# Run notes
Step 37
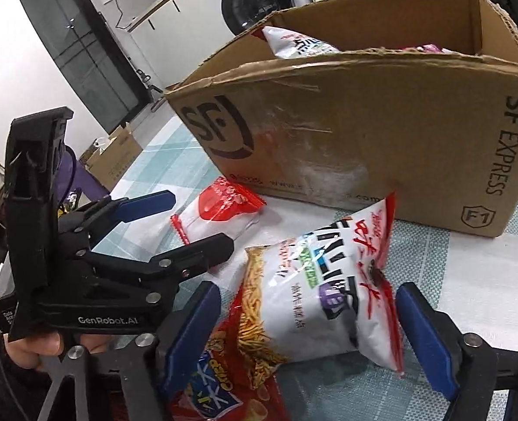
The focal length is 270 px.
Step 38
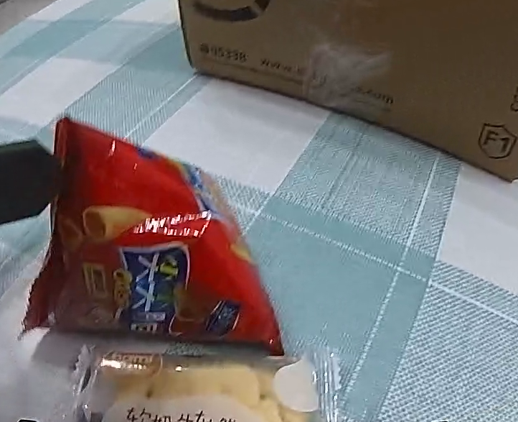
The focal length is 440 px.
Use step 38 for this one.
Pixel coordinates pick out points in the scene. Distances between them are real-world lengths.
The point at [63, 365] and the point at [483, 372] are 7 in apart.
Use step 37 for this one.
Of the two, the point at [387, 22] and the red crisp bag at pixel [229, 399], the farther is the point at [387, 22].
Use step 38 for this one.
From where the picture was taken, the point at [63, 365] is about 6 in away.
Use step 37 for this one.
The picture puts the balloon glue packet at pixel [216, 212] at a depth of 8 in.
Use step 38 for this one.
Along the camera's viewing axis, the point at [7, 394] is 6 in out.
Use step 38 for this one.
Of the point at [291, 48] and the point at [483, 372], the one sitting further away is the point at [291, 48].
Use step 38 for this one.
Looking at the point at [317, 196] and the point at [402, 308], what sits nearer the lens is the point at [402, 308].
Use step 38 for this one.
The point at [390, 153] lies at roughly 10 in from the camera.
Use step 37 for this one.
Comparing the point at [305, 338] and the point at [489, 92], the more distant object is the point at [305, 338].
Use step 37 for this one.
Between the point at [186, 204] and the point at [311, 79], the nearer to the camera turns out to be the point at [311, 79].
